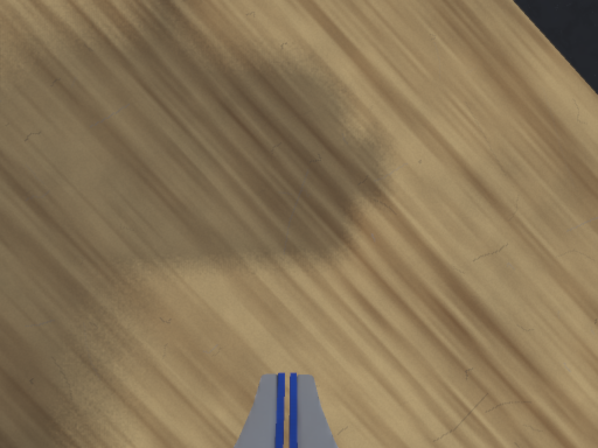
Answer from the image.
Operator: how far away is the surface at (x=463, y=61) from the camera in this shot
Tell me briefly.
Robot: Maybe 22.6 cm.
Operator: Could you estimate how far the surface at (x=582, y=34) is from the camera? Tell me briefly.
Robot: I'd say 106.7 cm.
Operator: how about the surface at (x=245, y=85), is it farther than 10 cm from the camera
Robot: yes
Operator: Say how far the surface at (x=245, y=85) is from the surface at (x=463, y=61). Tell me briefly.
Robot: Best guess: 9.3 cm.
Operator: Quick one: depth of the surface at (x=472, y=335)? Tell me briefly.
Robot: About 21.9 cm.
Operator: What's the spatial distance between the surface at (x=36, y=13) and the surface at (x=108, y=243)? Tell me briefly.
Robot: I'd say 9.3 cm.
